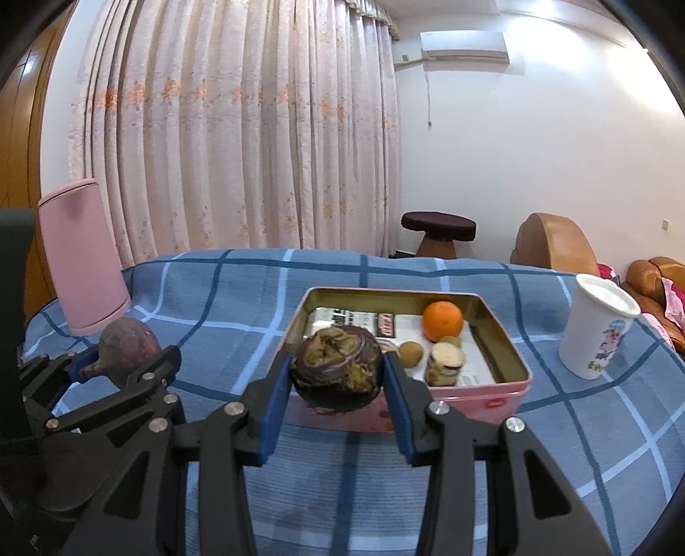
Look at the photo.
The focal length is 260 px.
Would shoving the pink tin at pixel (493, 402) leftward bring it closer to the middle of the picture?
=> yes
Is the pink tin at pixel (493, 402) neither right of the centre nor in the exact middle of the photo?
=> no
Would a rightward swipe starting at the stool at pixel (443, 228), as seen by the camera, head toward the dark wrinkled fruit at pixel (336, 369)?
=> no
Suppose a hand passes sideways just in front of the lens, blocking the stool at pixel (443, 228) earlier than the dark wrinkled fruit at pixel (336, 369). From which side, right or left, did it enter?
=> right
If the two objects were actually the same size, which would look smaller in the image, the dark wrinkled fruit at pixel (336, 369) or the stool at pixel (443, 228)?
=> the stool
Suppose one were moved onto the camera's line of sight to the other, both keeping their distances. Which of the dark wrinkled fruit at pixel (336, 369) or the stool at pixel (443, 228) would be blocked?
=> the stool
